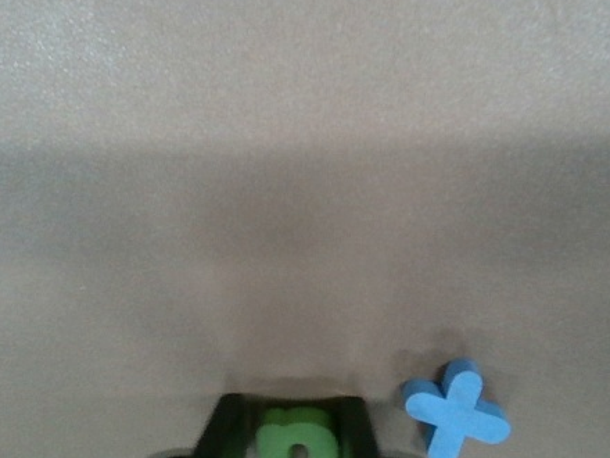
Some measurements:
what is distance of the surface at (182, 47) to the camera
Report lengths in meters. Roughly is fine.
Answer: 0.14 m
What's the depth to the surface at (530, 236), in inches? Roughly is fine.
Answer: 6 in
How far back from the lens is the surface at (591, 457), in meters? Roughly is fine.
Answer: 0.15 m
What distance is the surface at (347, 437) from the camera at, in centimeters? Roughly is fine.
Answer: 13 cm
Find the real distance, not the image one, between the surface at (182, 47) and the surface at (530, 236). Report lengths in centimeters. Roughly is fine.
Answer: 10 cm
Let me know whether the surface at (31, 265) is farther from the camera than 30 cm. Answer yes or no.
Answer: No
